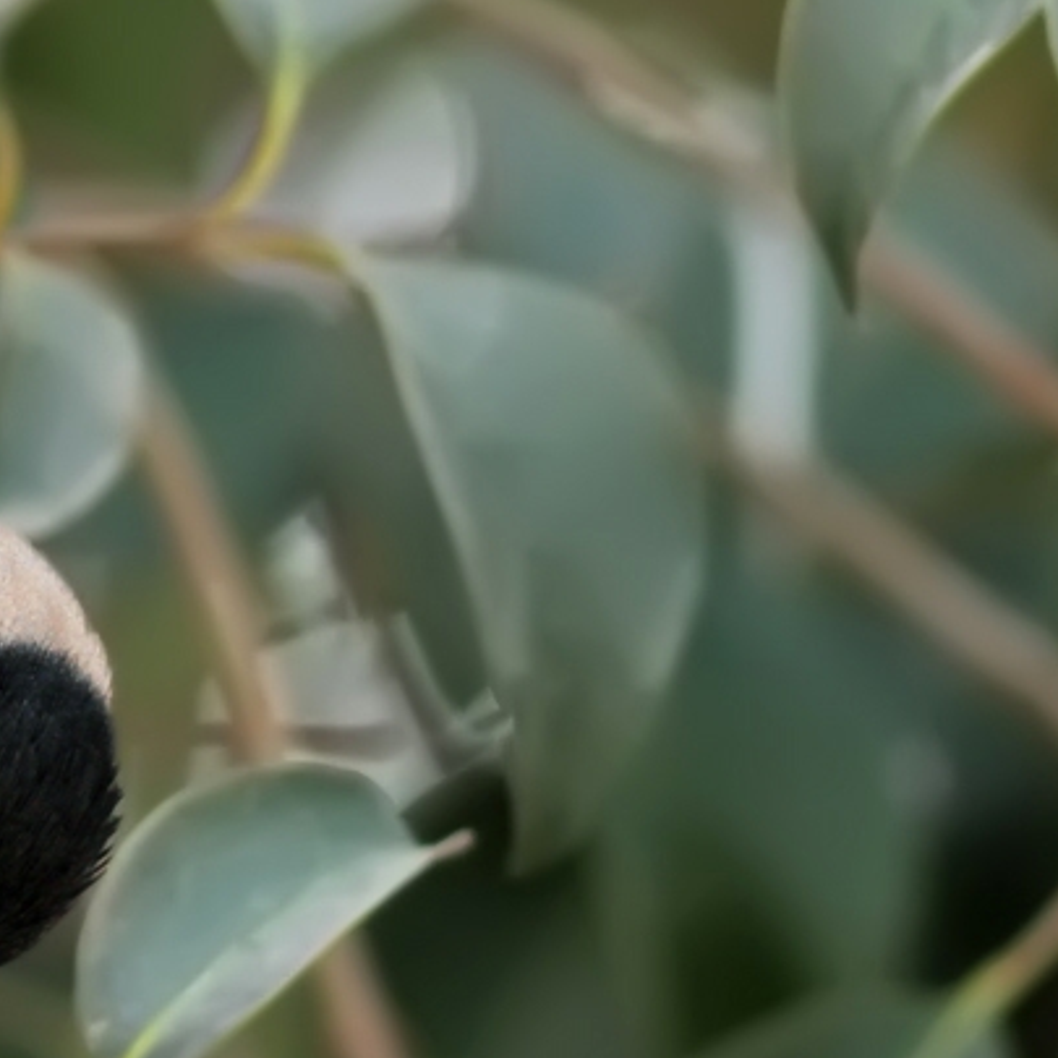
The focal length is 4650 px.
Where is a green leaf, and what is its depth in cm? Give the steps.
Pixel: (552, 515)
Endpoints: (495, 270), (586, 832)
Apparent size = √((586 - 495)² + (832 - 270)²) = 569 px
Physical size ≈ 5.9 cm
Distance = focal length × physical size / apparent size = 4650 × 5.9 / 569 = 48.2 cm
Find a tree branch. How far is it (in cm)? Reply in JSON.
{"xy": [338, 965], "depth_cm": 54.9}
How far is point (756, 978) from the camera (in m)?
0.60
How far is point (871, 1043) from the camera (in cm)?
55.2
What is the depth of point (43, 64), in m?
0.67
